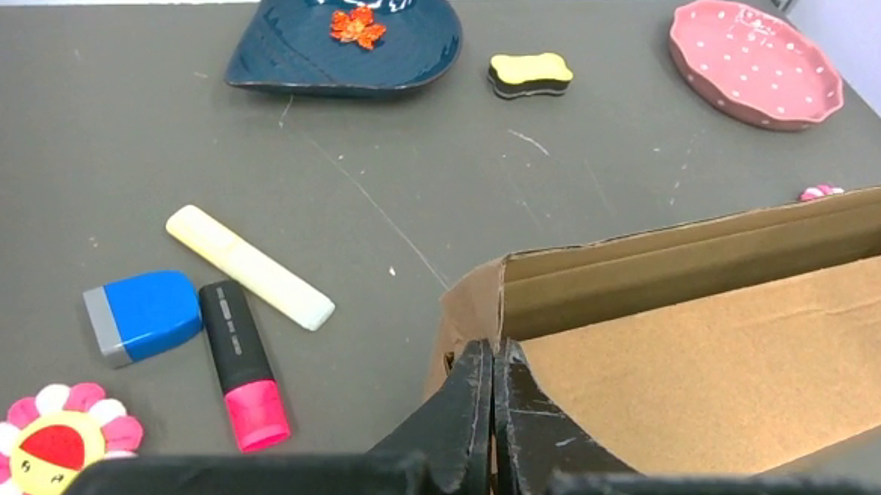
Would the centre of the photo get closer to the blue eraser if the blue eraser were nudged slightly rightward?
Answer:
yes
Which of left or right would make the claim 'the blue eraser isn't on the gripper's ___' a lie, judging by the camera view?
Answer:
left
